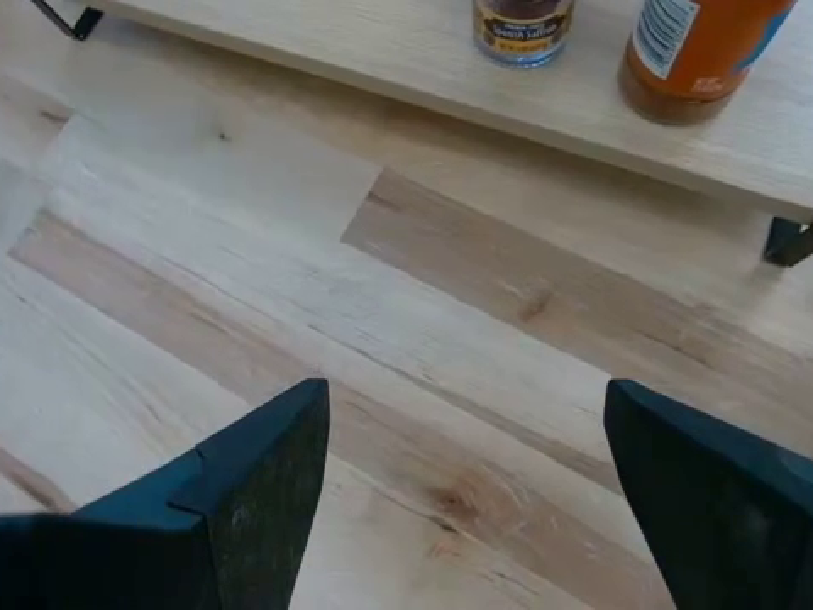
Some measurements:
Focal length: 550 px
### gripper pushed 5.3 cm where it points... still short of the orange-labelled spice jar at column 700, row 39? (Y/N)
Y

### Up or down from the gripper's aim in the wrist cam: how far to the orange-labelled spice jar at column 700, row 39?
up by 7.5 cm

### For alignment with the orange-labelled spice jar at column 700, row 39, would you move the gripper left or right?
right

